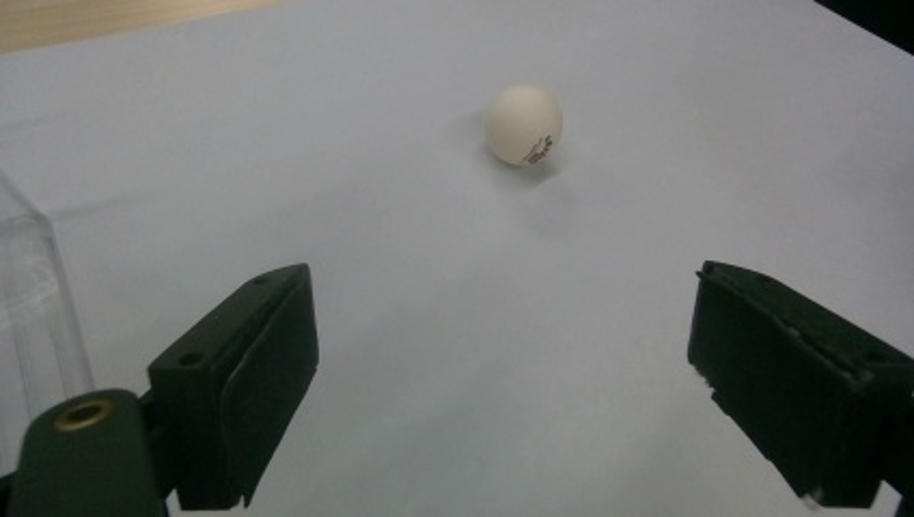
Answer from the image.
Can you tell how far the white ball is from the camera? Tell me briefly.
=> Close to 8.8 inches.
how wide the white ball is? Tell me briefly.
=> Around 1.4 inches, I'd say.
